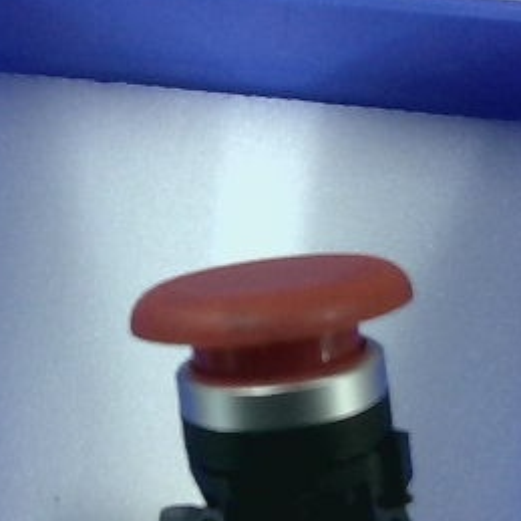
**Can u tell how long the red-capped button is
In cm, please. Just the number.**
3.9

